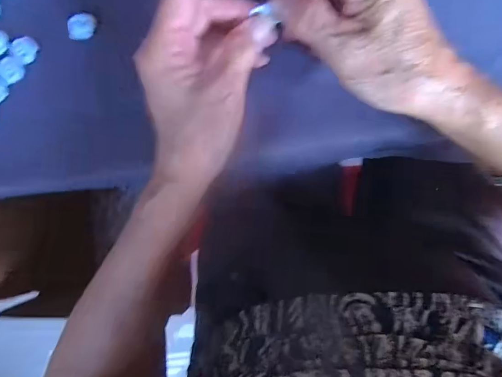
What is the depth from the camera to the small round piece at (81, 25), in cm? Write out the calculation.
Opposite edges: (67, 26), (96, 26)
Actual size parallel to the image plane ≈ 2.5 cm
Size in pixels = 96 - 67 = 29 px
Focal length ≈ 360 px
Depth = focal length * actual size / size in pixels = 360 * 2.5 / 29 = 31.0 cm
